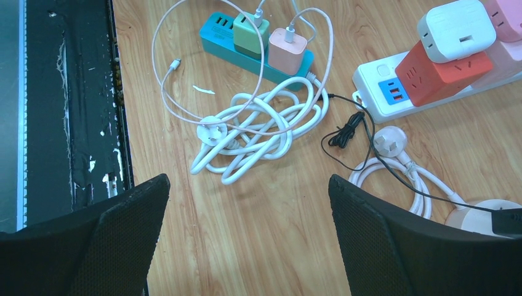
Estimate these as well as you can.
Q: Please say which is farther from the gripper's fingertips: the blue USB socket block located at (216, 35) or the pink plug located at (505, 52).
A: pink plug
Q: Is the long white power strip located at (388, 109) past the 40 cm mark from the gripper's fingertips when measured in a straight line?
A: no
